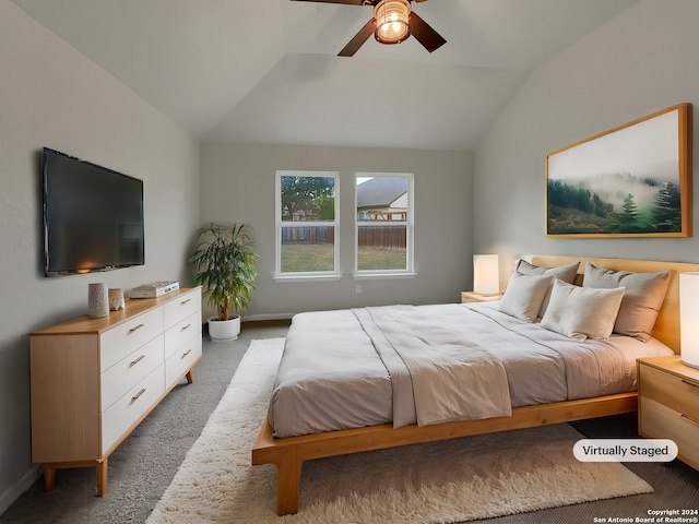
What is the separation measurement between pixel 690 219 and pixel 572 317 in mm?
962

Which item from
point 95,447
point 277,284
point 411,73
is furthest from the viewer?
point 277,284

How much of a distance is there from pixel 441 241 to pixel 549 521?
12.6 feet

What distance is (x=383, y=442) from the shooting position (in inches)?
62.3

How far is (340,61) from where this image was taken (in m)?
3.44

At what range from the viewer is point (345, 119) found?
4148 mm

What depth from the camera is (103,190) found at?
221cm

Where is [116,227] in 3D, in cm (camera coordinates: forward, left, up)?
(237, 172, 25)

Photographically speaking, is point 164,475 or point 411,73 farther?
point 411,73

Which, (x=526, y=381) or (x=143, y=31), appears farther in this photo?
(x=143, y=31)

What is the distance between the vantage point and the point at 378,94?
12.6ft

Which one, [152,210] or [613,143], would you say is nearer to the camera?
[613,143]

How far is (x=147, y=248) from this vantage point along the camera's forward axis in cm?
299

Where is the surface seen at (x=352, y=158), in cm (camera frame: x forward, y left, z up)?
(468, -4, 150)

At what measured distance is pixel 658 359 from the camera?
1.87 metres

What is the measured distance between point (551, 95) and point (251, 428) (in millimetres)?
4034

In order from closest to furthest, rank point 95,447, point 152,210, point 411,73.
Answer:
point 95,447 → point 152,210 → point 411,73

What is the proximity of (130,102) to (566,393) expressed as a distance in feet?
12.3

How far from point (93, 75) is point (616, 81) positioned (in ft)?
12.7

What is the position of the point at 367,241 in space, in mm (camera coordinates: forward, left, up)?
(4914, -275, 308)

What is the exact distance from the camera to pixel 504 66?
3.44 m

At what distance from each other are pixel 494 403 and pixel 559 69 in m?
3.25

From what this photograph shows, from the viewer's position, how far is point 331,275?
187 inches
